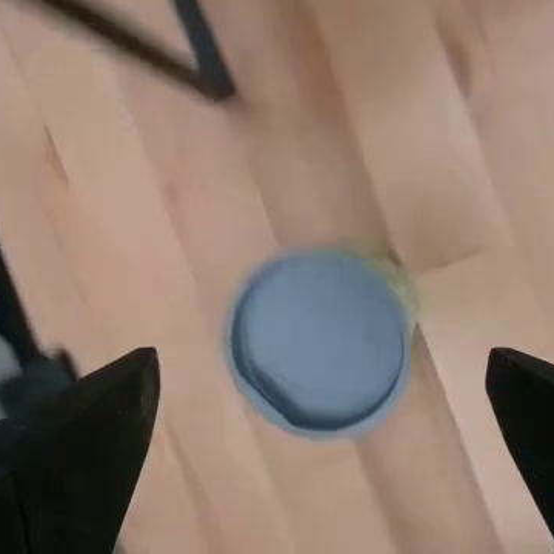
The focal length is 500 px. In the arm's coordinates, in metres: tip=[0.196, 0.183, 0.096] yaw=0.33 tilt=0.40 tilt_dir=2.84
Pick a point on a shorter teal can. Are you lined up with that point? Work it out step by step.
Shorter teal can: at (316, 402)
Going straight down, the gripper lands at: (375, 312)
Offset right in the picture ≈ -0.020 m
Offset up in the picture ≈ -0.033 m
Picture right, in the arm's axes = (cos(yaw), sin(yaw)) = (cos(0.33), sin(0.33)) = (0.946, 0.324)
Picture up, in the arm's axes = (-sin(yaw), cos(yaw)) = (-0.324, 0.946)
Move = offset right × picture right + offset up × picture up = -0.020 × (0.946, 0.324) + (-0.033) × (-0.324, 0.946) = (-0.008, -0.038) m
New position = tip + move = (0.196, 0.183) + (-0.008, -0.038) = (0.188, 0.145) m
Length of the move = √((-0.008)² + (-0.038)²) = 0.039 m
Lined up (within 0.02 m)? 0.039 ≥ 0.02, so no
